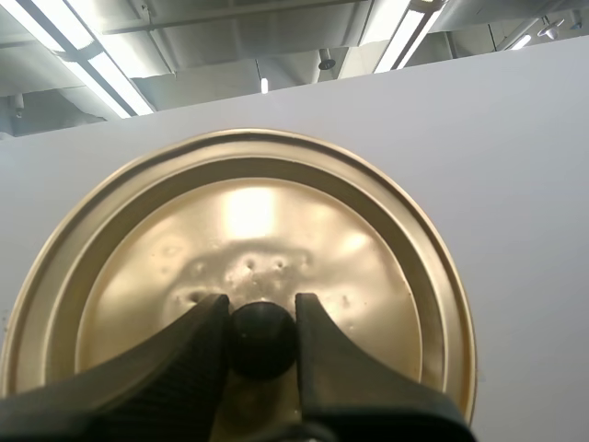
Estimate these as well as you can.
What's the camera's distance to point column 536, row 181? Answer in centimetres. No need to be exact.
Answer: Approximately 41 centimetres
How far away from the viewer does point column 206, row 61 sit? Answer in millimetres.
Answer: Approximately 2413 millimetres
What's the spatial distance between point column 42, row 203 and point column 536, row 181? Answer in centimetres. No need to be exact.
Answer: Approximately 57 centimetres
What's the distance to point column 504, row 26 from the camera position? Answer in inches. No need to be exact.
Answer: Approximately 119 inches
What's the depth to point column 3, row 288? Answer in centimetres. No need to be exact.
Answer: Approximately 37 centimetres
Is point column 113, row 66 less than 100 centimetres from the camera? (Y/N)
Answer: N
